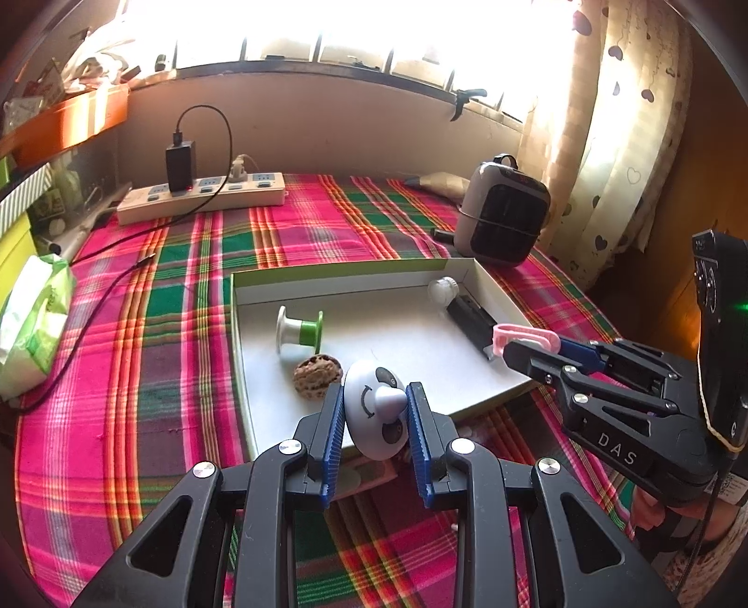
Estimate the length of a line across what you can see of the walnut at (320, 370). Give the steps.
Real size ≈ 3.1 cm
Endpoints: (299, 393), (333, 357)
Size in pixels = √((333 − 299)² + (393 − 357)²) = 50 px
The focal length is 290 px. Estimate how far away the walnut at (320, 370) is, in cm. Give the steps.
Depth = focal length × real size ÷ size in pixels = 290 × 3.1 ÷ 50 = 18.0 cm
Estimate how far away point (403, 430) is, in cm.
11.1
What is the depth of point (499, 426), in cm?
19.7
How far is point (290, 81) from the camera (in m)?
0.370
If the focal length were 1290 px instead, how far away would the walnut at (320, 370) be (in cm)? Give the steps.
Depth = focal length × real size ÷ size in pixels = 1290 × 3.1 ÷ 50 = 80.0 cm
